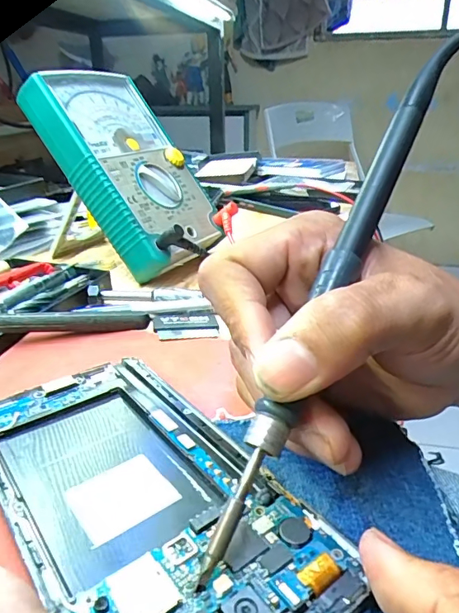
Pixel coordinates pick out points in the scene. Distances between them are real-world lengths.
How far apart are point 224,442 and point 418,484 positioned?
0.229 feet

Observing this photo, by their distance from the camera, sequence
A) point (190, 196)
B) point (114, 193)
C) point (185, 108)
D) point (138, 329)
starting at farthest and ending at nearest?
point (185, 108), point (190, 196), point (114, 193), point (138, 329)

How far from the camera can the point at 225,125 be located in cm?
210.8

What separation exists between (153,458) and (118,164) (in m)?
0.26

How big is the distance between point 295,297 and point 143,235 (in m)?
0.20

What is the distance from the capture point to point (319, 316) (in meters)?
0.13

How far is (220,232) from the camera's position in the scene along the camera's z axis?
41.4 cm

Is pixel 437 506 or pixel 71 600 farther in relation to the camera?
pixel 437 506

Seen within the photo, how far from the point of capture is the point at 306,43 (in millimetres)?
2215

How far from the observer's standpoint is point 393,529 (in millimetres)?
149

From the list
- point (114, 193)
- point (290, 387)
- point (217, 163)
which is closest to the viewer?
point (290, 387)

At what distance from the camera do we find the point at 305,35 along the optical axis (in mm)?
2170

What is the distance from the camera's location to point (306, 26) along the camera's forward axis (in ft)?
6.82

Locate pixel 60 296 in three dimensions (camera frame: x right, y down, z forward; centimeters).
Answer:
(-11.4, -0.7, 31.8)

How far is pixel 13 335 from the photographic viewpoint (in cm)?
26.1

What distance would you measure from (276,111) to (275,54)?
0.80 m

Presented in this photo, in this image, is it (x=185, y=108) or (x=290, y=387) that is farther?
(x=185, y=108)

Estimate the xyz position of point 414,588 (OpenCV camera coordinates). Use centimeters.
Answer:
(4.3, 6.5, 10.9)

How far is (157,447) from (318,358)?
0.265 feet

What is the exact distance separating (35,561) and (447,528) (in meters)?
0.12

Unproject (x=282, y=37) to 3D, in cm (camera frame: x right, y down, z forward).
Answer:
(24.3, -122.4, 215.2)

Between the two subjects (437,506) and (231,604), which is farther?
(437,506)

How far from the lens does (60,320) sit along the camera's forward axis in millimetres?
268
